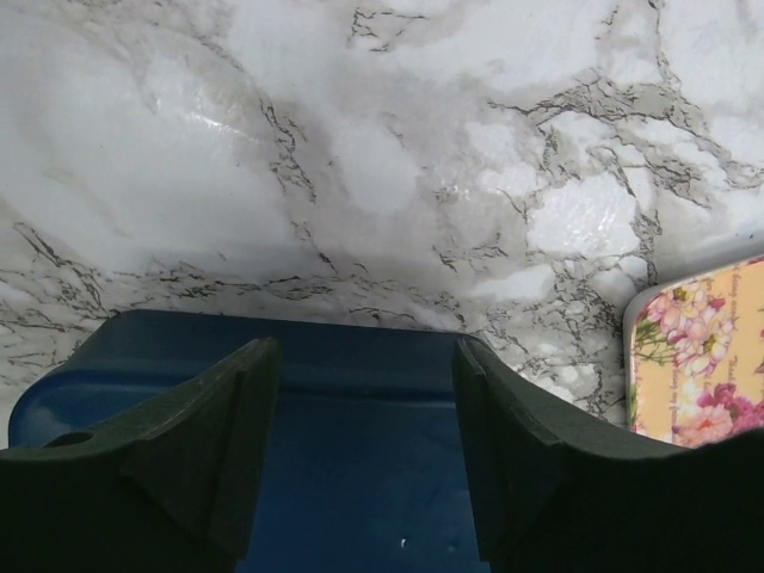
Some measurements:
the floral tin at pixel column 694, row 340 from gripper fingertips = 7.8 in
